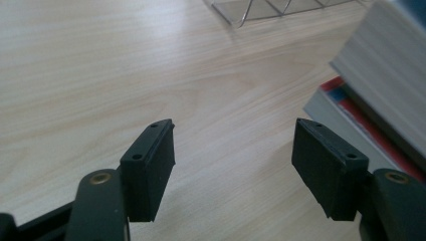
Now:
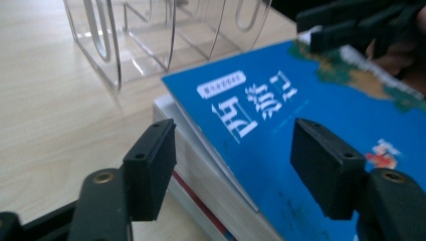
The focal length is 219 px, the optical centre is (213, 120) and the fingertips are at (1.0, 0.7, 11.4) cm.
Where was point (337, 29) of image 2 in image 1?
out of view
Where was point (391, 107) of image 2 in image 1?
out of view
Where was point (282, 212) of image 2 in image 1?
out of view
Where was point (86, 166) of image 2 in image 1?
[213, 99]
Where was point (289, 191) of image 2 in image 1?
out of view
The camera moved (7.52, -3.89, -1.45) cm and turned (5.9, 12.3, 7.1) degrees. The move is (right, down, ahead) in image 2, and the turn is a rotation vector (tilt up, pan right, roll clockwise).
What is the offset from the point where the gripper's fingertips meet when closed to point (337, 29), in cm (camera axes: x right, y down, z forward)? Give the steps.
Match in image 1: out of view, so can't triangulate
Depth ≈ 21.3 cm
Right of the camera ≈ 12.2 cm
Down from the camera ≈ -9.0 cm
Offset = (right, down, depth) - fingertips = (12.2, -9.0, 21.3) - (1.0, 0.7, 11.4) = (11.2, -9.7, 9.9) cm
Would closing now pinch that exact spot? no
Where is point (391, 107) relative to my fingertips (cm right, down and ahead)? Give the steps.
Match in image 1: out of view, so can't triangulate
Depth ≈ 20.7 cm
Right of the camera ≈ 17.1 cm
Down from the camera ≈ -1.2 cm
Offset = (right, down, depth) - fingertips = (17.1, -1.2, 20.7) - (1.0, 0.7, 11.4) = (16.1, -1.9, 9.3) cm
Would closing now pinch that exact spot? no
